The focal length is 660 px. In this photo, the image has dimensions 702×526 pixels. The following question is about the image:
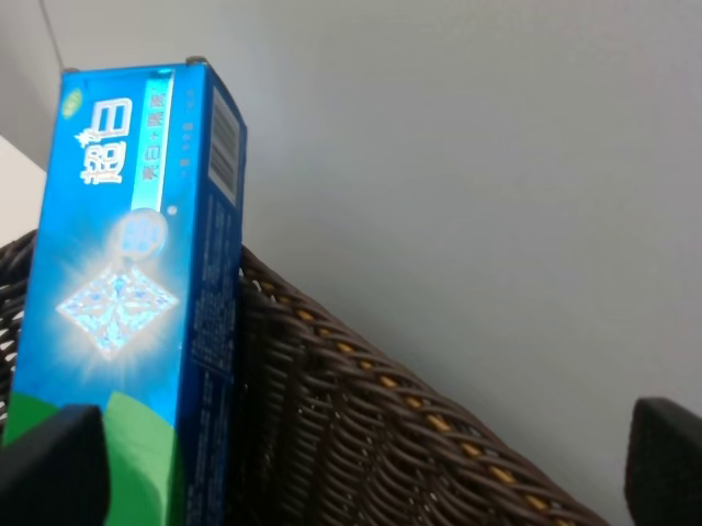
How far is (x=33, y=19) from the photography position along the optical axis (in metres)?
0.42

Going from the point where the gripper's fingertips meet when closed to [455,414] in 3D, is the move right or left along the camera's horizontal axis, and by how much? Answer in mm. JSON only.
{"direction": "right", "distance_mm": 28}

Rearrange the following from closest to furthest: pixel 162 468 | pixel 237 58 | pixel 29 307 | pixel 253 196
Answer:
1. pixel 162 468
2. pixel 29 307
3. pixel 237 58
4. pixel 253 196

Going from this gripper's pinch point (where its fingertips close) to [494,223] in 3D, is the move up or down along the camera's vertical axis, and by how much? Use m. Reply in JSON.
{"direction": "up", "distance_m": 0.046}

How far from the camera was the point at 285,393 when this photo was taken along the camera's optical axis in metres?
0.24

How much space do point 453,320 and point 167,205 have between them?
0.394 feet

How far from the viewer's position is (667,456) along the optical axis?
109 mm

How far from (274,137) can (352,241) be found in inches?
2.33

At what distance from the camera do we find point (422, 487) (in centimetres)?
20.9

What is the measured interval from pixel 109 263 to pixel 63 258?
0.053 ft

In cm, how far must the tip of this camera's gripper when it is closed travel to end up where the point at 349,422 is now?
10.6

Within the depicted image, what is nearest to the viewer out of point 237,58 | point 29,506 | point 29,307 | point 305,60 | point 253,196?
point 29,506

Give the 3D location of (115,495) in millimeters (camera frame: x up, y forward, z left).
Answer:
(-64, 186, 65)

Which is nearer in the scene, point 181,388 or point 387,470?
point 181,388

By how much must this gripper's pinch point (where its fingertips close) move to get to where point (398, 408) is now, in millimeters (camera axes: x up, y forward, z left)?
(-13, 87, -11)

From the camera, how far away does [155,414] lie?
19.0 cm

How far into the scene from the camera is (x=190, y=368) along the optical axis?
0.20m

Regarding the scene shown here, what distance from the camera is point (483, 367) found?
262 mm

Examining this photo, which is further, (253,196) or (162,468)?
(253,196)

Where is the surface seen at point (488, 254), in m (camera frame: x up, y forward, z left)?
(0.004, 0.237, -0.050)

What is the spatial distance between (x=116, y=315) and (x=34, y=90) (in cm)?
33.6

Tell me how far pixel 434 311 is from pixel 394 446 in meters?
0.07

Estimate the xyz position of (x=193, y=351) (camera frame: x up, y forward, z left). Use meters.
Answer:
(-0.025, 0.199, 0.047)

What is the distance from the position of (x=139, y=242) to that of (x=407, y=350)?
0.14 m

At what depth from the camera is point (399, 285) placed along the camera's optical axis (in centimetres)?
27.9

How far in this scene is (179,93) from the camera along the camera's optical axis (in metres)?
0.22

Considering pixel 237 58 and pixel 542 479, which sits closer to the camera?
pixel 542 479
